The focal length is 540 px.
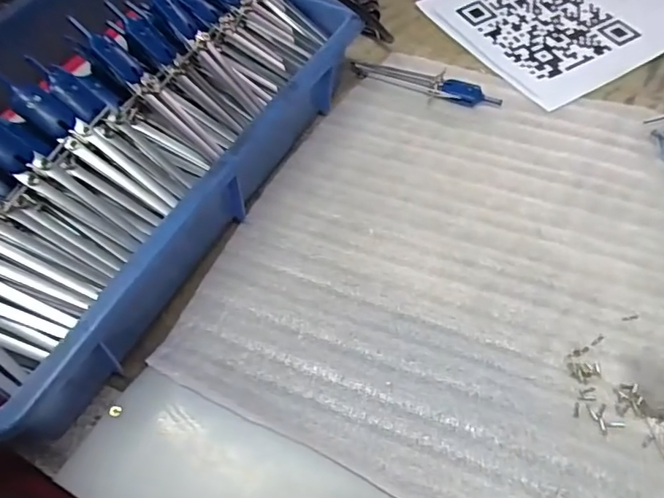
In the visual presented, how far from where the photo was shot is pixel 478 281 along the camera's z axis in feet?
1.34

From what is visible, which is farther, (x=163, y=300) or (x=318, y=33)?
(x=318, y=33)

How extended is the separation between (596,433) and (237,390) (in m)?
0.23

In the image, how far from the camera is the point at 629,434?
34.5 cm

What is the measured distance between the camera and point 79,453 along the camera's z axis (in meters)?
0.34

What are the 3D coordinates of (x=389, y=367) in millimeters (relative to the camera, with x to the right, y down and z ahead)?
(40, 82, 369)

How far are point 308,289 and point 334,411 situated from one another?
3.78 inches

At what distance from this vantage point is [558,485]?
327 mm

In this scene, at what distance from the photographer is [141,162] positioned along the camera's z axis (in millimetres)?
381

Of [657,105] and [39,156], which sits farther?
[657,105]

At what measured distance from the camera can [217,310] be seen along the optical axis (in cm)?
39.6

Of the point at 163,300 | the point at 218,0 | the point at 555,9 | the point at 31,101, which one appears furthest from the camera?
the point at 555,9

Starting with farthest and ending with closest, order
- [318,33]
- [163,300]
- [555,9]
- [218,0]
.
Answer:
[555,9] → [318,33] → [218,0] → [163,300]

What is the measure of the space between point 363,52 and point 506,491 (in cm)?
44.5

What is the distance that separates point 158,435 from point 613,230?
1.235ft

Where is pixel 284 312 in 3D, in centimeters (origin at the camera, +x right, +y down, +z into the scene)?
(-3.5, 4.7, 39.8)

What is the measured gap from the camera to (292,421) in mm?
347

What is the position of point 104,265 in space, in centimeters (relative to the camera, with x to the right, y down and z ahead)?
(-15.1, 1.1, 35.5)

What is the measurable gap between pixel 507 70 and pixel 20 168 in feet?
1.50

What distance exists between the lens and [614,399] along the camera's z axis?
357mm

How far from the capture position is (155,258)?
0.34 meters

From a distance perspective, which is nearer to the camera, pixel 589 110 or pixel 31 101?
pixel 31 101

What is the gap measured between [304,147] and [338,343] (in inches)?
7.84
